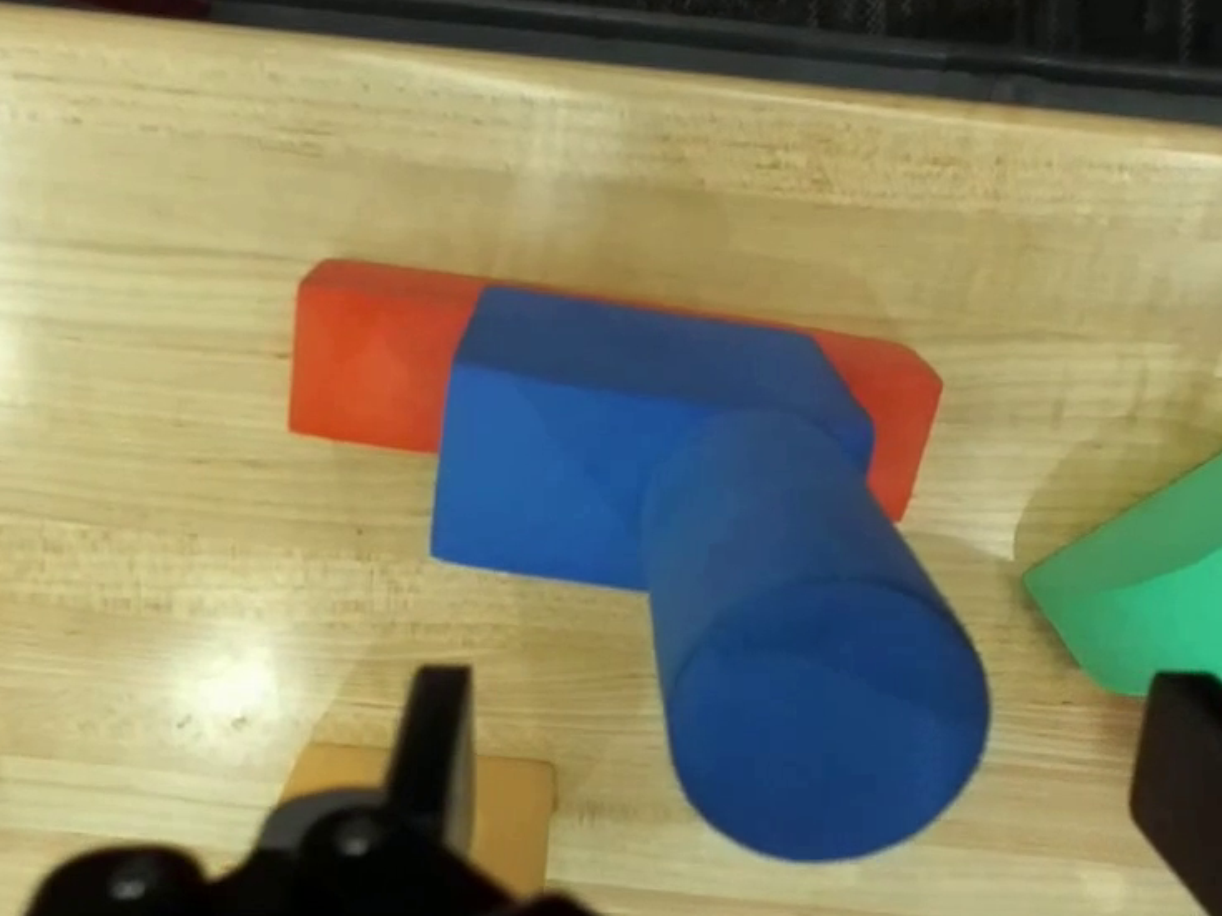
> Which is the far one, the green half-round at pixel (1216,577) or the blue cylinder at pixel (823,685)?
the green half-round
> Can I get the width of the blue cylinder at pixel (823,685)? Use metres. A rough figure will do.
roughly 0.04 metres
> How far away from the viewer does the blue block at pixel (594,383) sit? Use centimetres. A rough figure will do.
roughly 21 centimetres
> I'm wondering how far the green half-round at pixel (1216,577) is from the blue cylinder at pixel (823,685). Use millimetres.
roughly 197 millimetres
